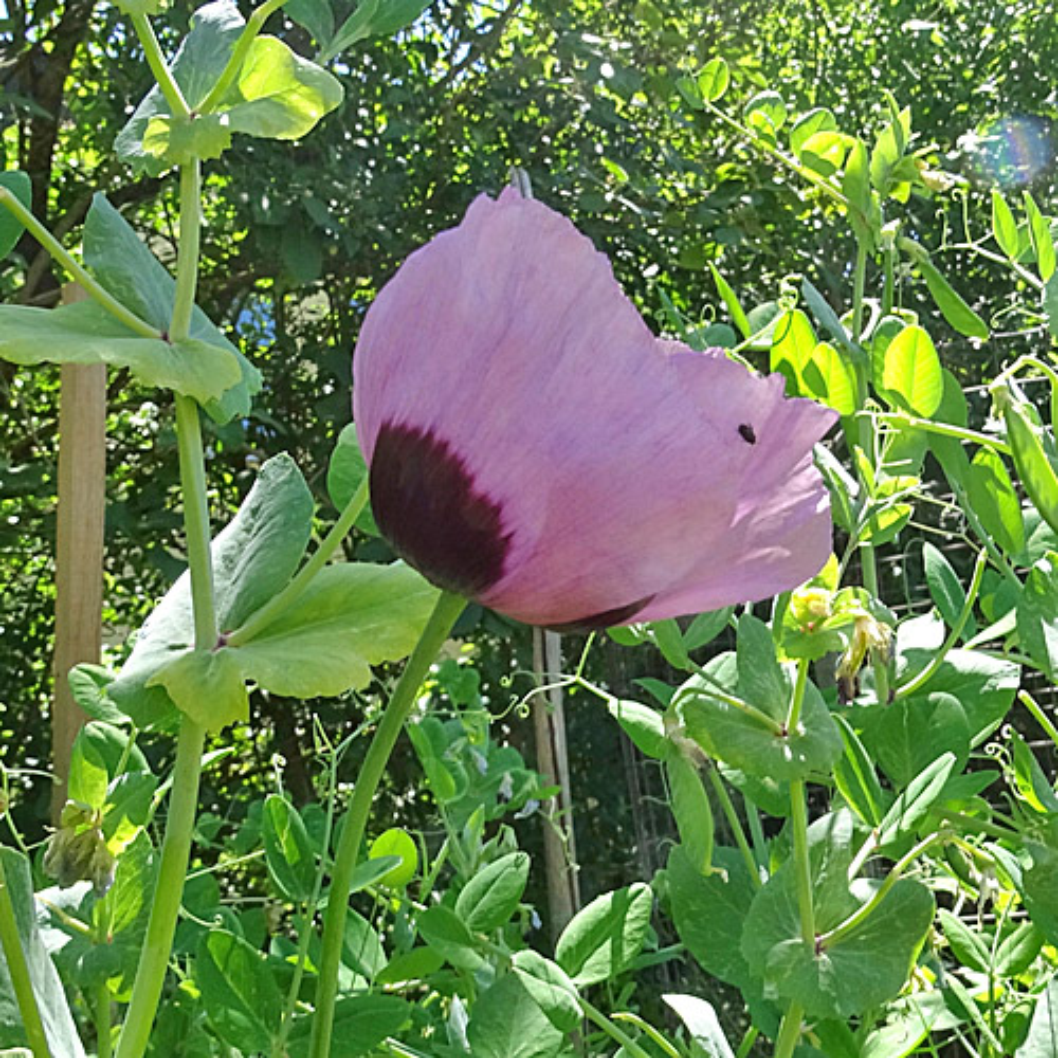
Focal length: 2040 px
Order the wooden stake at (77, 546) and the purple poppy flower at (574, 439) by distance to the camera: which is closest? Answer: purple poppy flower
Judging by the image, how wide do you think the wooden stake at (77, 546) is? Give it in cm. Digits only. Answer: 3.4
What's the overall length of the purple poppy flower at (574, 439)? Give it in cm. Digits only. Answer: 11.3
